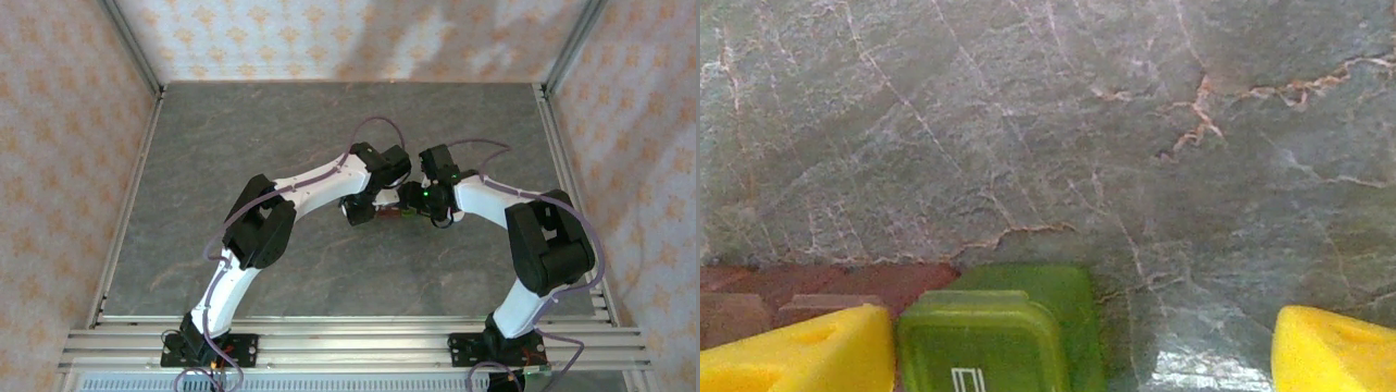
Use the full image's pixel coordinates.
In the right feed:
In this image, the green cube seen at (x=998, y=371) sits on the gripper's left.
